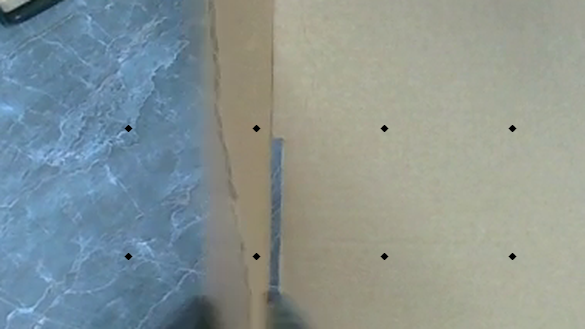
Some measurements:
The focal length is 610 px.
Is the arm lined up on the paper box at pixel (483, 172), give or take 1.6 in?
no
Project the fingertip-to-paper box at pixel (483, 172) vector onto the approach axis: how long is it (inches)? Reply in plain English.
The paper box at pixel (483, 172) is 1.9 in ahead.
